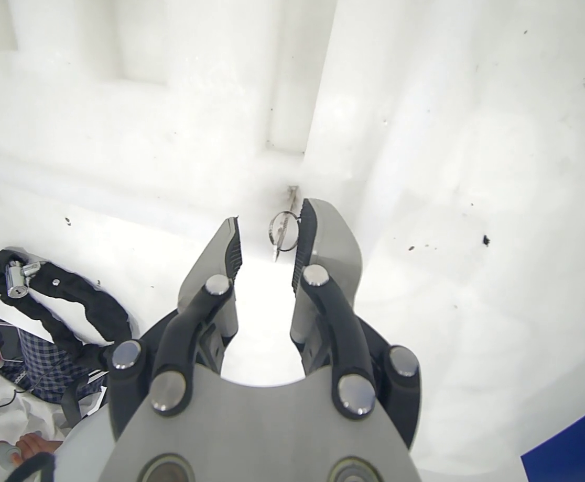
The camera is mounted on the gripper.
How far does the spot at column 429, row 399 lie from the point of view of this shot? The depth is 26.4 centimetres.
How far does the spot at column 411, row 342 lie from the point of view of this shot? The depth is 22.5 centimetres.
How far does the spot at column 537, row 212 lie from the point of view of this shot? The depth is 14.7 centimetres.
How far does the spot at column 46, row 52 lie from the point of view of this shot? The depth is 11.2 centimetres.
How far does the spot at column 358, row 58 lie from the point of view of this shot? The depth is 9.9 centimetres.
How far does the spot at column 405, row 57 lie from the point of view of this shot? The depth is 9.8 centimetres.
